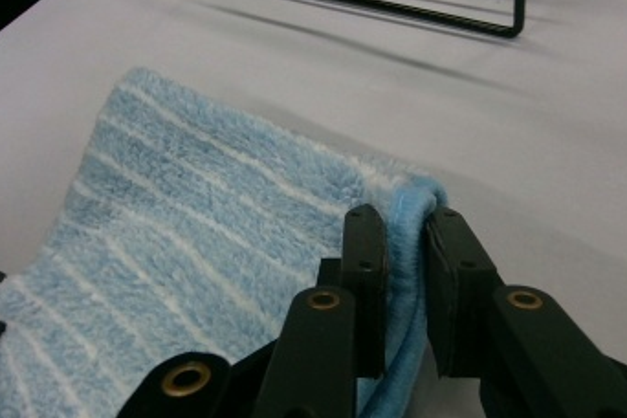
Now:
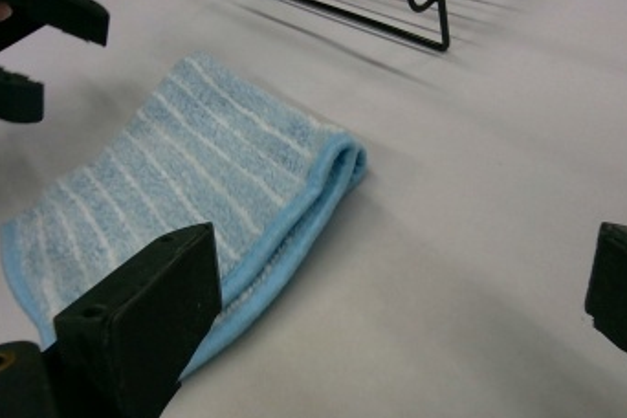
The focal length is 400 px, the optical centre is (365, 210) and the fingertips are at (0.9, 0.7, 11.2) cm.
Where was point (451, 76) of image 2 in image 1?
[534, 71]
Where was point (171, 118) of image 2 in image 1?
[135, 189]
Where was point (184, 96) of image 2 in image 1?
[140, 149]
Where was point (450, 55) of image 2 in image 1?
[523, 42]
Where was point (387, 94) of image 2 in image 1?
[449, 106]
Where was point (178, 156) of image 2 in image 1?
[163, 243]
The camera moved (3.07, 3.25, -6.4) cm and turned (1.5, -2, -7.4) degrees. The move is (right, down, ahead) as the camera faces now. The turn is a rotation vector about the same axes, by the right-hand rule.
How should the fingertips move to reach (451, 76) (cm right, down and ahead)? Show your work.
Same point in image 1: (534, 71)
Lens distortion: small
Corrected for the turn = (534, 71) rotated by (-1.5, 2, 7.4) degrees = (565, 104)
Shift in x = 565 - 451 = 114 px
Pixels from centre = 565 - 365 = 200 px
Depth = (focal length * move right - pixels from centre * move ahead) / shift = (400 * 3.07 - 200 * (-6.4)) / 114 = (1228 - (-1280)) / 114 = 2508 / 114 = 22.0 cm
Right of the camera = (x - centre x) * depth / focal length = (451 - 365) * 22.0 / 400 = 4.7 cm
Down from the camera = (y - centre y) * depth / focal length = (76 - 210) * 22.0 / 400 = -7.4 cm
Offset = (right, down, depth) - fingertips = (4.7, -7.4, 22.0) - (0.9, 0.7, 11.2) = (3.8, -8.1, 10.8) cm
Between the fingers? no
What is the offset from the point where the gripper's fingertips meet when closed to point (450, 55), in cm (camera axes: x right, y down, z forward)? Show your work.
Same point in image 1: (523, 42)
Lens distortion: small
Corrected for the turn = (523, 42) rotated by (-1.5, 2, 7.4) degrees = (558, 74)
Shift in x = 558 - 450 = 108 px
Pixels from centre = 558 - 365 = 193 px
Depth = (focal length * move right - pixels from centre * move ahead) / shift = (400 * 3.07 - 193 * (-6.4)) / 108 = (1228 - (-1235.2)) / 108 = 2463.2 / 108 = 22.8 cm
Right of the camera = (x - centre x) * depth / focal length = (450 - 365) * 22.8 / 400 = 4.8 cm
Down from the camera = (y - centre y) * depth / focal length = (55 - 210) * 22.8 / 400 = -8.8 cm
Offset = (right, down, depth) - fingertips = (4.8, -8.8, 22.8) - (0.9, 0.7, 11.2) = (3.9, -9.5, 11.6) cm
Between the fingers? no
